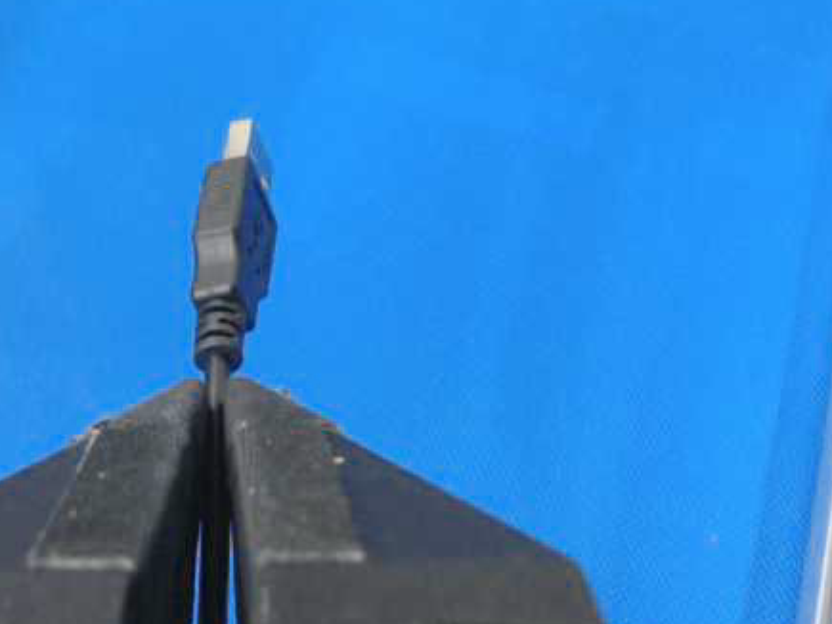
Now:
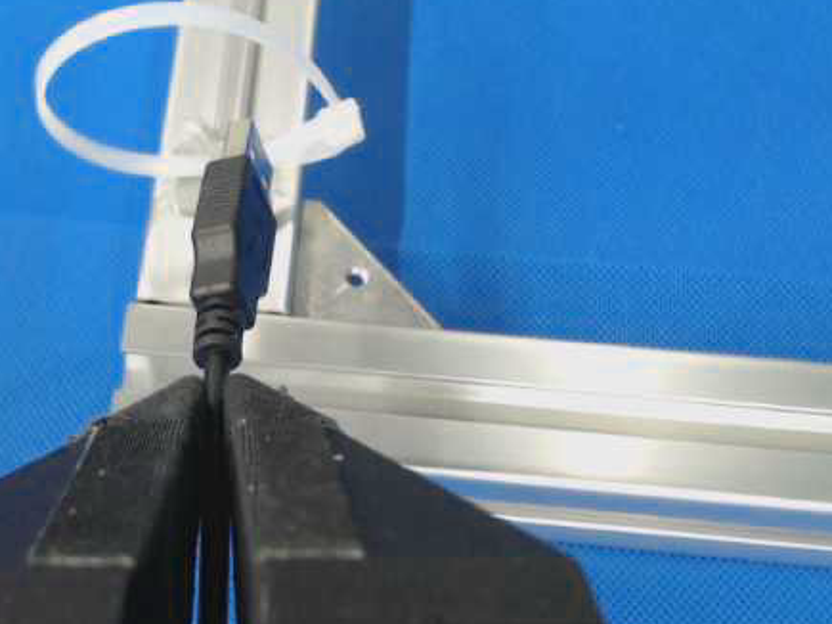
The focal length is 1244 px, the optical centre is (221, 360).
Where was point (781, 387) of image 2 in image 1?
out of view
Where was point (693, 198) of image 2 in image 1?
out of view
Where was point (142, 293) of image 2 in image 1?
out of view
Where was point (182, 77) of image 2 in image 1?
out of view
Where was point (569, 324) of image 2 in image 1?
out of view
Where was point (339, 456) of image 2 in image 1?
on the gripper
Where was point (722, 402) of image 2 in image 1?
out of view
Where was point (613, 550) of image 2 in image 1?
out of view
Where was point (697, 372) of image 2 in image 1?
out of view
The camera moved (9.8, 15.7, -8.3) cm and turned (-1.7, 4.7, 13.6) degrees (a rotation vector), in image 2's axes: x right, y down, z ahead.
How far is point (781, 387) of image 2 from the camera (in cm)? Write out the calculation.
In image 1: out of view, so can't triangulate
Estimated depth ≈ 22.9 cm
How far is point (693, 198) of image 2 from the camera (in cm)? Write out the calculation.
In image 1: out of view, so can't triangulate
Estimated depth ≈ 28.0 cm
